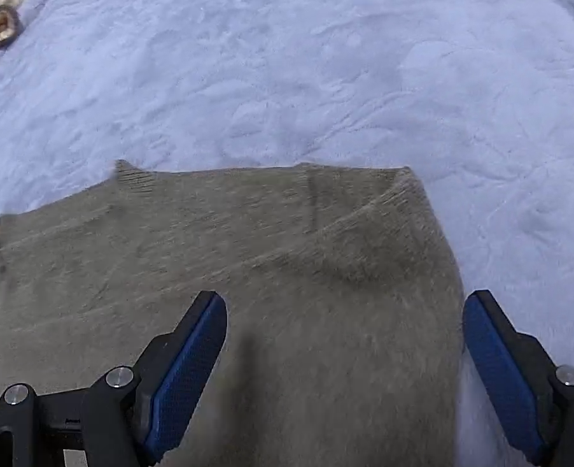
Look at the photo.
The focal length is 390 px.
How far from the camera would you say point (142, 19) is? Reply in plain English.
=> Its depth is about 31.9 cm.
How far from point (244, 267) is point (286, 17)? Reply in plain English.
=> I'd say 18.4 cm.
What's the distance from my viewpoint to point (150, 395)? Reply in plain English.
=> Roughly 7.5 cm.
